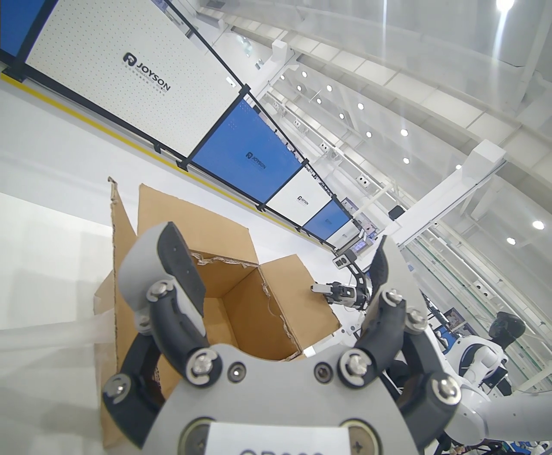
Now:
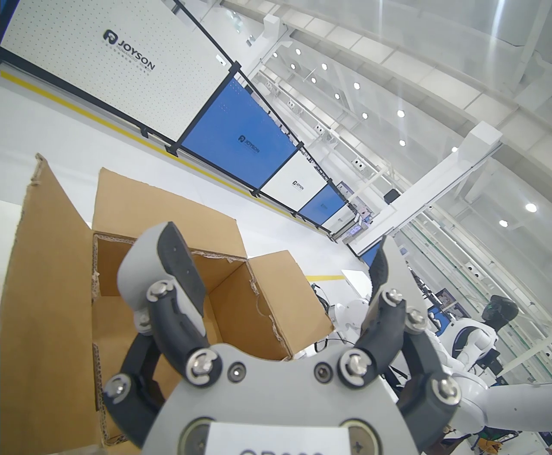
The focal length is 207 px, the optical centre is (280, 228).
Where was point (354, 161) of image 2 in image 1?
[359, 178]
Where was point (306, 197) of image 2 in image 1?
[311, 212]
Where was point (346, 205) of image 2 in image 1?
[350, 221]
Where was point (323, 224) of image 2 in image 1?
[328, 239]
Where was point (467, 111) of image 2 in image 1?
[470, 130]
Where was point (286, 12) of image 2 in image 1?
[293, 38]
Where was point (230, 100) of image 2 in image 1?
[239, 119]
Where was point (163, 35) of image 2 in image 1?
[179, 59]
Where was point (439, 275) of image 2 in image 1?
[447, 293]
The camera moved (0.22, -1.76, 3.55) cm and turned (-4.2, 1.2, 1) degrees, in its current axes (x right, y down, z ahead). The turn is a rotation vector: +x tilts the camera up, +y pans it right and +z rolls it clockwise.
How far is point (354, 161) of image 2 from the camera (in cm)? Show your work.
In image 1: (359, 178)
Lens distortion: small
With the camera's turn undone = (359, 178) rotated by (4.2, -1.2, -1) degrees = (355, 161)
Disparity in x = 355 - 354 = 1 px, too small to triangulate
Estimated depth: about 807.1 cm
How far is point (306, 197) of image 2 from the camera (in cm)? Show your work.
In image 1: (311, 212)
Lens distortion: small
With the camera's turn undone = (311, 212) rotated by (4.2, -1.2, -1) degrees = (306, 196)
Disparity in y = 196 - 197 = -1 px, too small to triangulate
Estimated depth: about 442.9 cm
